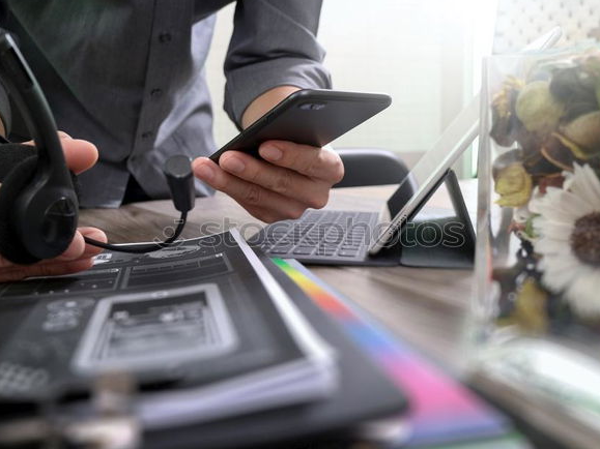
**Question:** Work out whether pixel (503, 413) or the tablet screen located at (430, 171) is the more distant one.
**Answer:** The tablet screen located at (430, 171)

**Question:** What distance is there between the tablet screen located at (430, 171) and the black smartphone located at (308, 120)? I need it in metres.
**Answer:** Approx. 0.114 metres

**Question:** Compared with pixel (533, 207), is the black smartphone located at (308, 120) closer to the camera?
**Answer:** No

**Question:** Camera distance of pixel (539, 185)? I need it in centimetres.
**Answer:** Approx. 44.7 centimetres

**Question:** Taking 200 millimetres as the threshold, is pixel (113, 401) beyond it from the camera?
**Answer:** Yes

